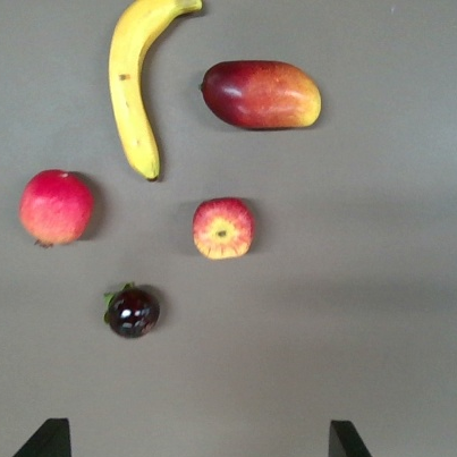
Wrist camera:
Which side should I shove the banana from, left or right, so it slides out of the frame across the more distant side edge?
left

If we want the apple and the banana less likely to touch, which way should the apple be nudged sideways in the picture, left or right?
right

